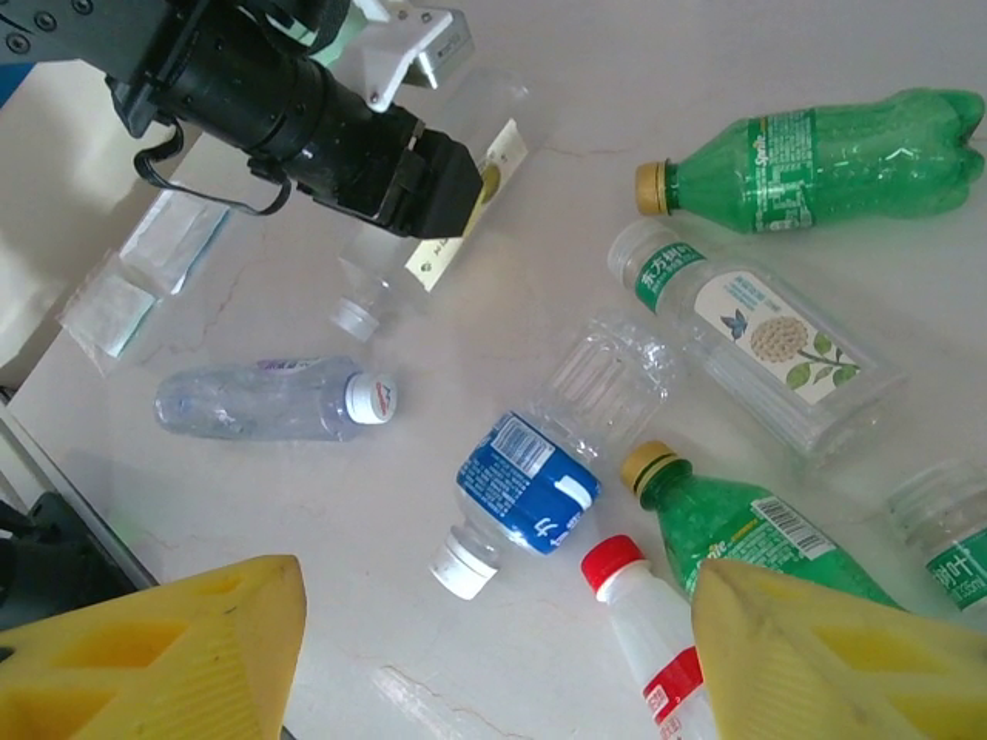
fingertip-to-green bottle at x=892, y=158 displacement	right by 0.19 metres, then up by 0.03 metres, then forward by 0.23 metres
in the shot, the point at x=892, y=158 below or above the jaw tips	above
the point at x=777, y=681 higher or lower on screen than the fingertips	lower
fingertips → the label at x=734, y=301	0.23 metres
